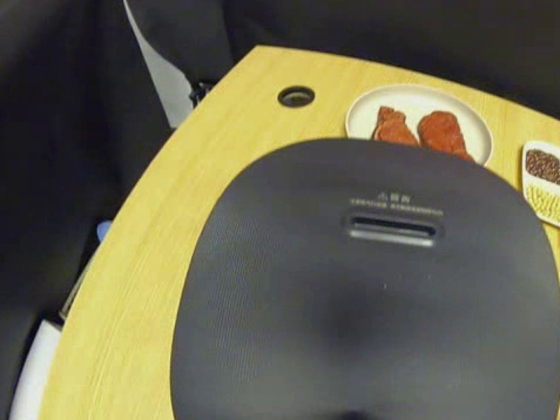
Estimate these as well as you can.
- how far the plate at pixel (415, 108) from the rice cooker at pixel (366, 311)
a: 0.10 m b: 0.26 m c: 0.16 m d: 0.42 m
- d
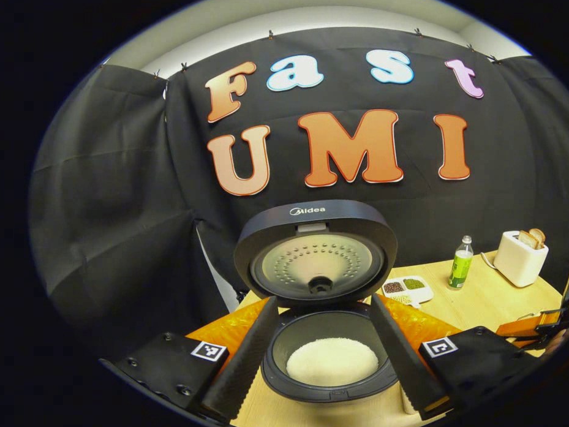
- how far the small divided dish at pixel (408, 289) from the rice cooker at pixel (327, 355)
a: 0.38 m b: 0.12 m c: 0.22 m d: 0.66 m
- a
